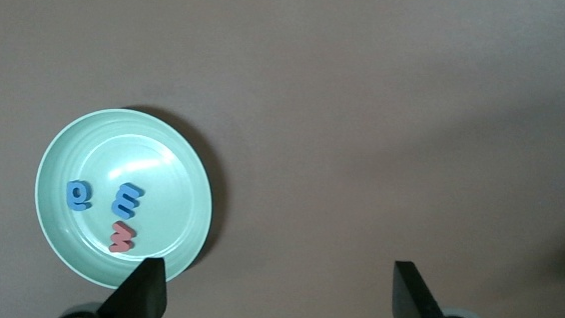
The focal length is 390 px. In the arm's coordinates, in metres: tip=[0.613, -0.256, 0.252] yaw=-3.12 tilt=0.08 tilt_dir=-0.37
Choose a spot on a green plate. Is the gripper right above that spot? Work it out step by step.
Green plate: at (112, 148)
Where the gripper would land: (313, 176)
Error right in the image ~ -0.224 m
Error up in the image ~ 0.035 m
Image right, in the arm's axes = (cos(yaw), sin(yaw)) = (cos(-3.12), sin(-3.12)) = (-1.000, -0.022)
Image up, in the arm's axes = (-sin(yaw), cos(yaw)) = (0.022, -1.000)
Move = error right * image right + error up * image up = -0.224 * (-1.000, -0.022) + 0.035 * (0.022, -1.000) = (0.225, -0.030) m
Target = tip + move = (0.613, -0.256) + (0.225, -0.030) = (0.838, -0.286) m
Distance to move = sqrt(0.225**2 + (-0.030)**2) = 0.227 m
Lined up (within 0.02 m)? 0.227 >= 0.02, so no
